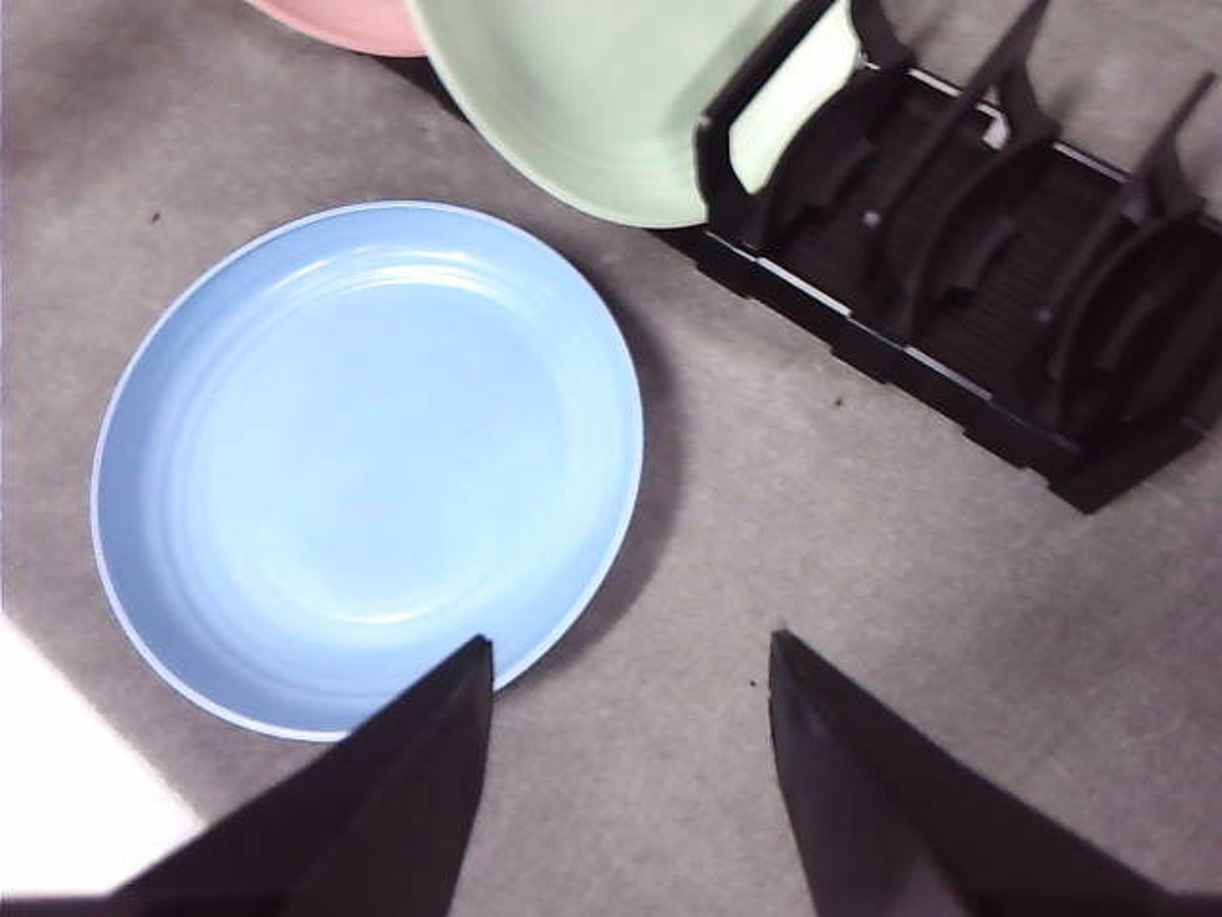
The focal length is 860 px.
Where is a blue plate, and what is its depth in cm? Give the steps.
Pixel: (361, 461)
Edges: (96, 549), (636, 379)
Size in pixels = sqrt((636 - 96)**2 + (549 - 379)**2) = 566 px
Physical size ~ 19.5 cm
Depth = focal length * physical size / size in pixels = 860 * 19.5 / 566 = 29.6 cm
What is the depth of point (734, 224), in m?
0.32
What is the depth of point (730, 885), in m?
0.27
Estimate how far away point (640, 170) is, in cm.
31.4
